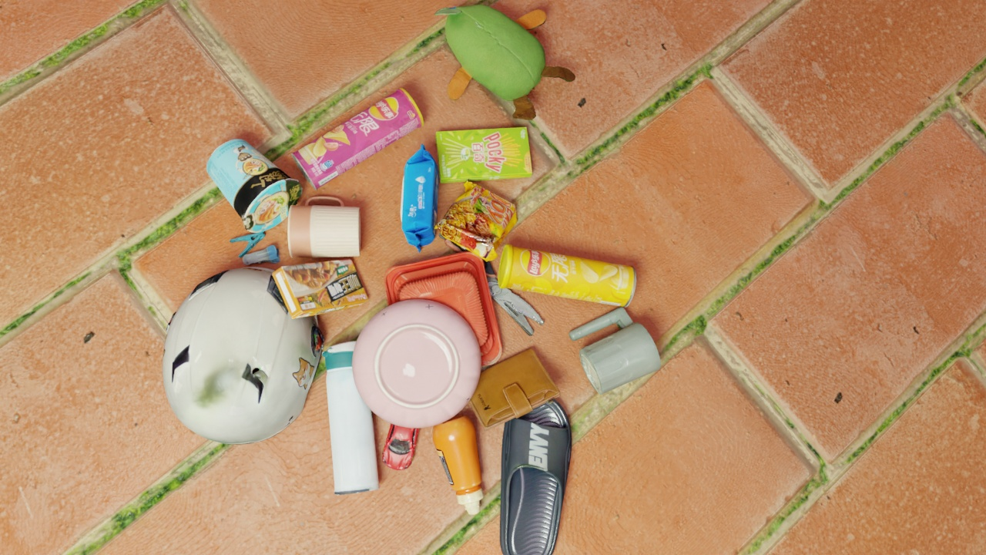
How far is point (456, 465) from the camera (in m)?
1.04
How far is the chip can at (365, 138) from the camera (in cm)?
115.1
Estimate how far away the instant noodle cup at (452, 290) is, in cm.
110.0
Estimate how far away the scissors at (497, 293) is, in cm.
115.4
